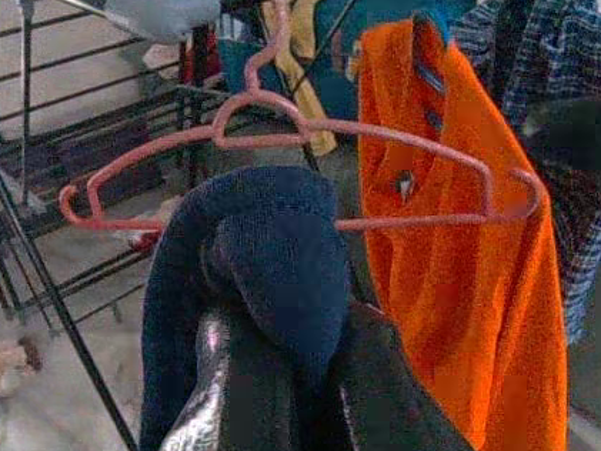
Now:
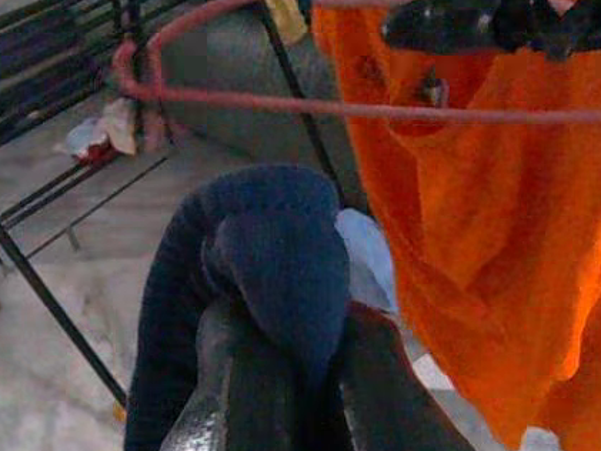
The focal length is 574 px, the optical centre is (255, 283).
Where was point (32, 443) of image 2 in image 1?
out of view
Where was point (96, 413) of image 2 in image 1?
out of view
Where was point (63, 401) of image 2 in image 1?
out of view
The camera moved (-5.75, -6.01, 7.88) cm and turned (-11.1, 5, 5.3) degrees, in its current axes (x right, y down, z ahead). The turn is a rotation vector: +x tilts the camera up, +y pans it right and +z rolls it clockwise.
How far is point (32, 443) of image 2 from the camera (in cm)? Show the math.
In image 1: out of view, so can't triangulate
Depth ≈ 95.6 cm
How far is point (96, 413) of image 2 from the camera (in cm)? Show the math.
In image 1: out of view, so can't triangulate
Depth ≈ 97.8 cm
